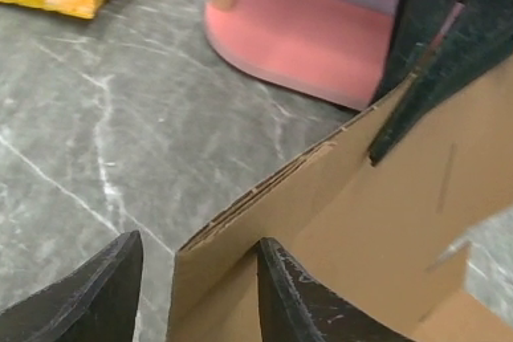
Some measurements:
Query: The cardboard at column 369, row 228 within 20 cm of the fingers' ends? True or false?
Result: True
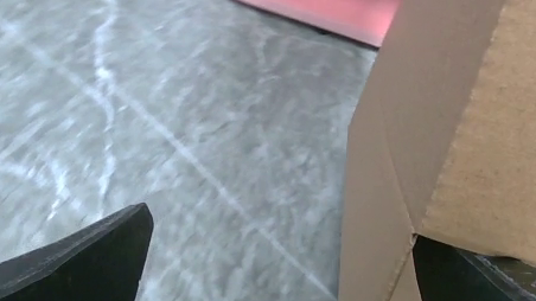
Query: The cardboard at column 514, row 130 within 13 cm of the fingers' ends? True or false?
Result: True
